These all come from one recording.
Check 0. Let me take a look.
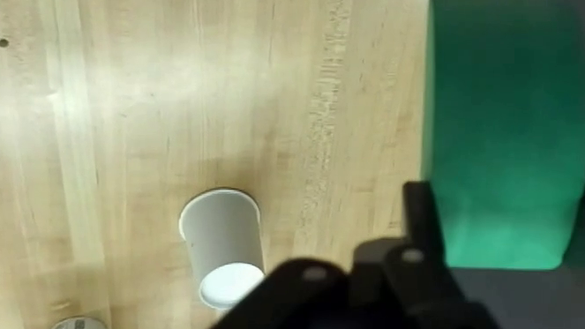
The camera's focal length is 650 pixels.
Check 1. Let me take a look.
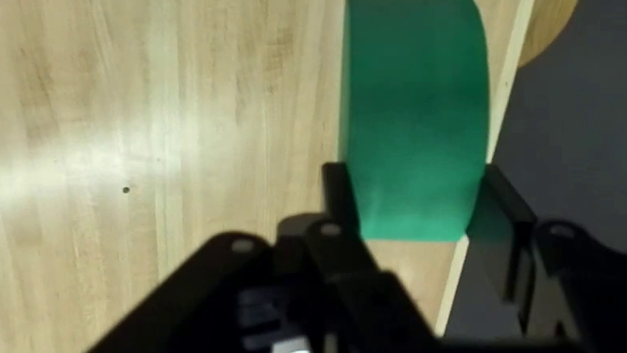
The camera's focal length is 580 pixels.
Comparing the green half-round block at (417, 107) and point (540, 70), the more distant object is point (540, 70).
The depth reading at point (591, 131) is 237.8 cm.
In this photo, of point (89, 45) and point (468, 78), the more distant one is point (89, 45).
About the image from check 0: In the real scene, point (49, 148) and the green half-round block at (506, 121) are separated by 50.3 cm, point to point.
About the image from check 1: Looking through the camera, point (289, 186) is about 64.5 cm away.
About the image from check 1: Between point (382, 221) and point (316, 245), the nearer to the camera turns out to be point (316, 245).
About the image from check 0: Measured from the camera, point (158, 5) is 53.3 cm away.
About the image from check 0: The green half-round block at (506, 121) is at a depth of 15.7 cm.
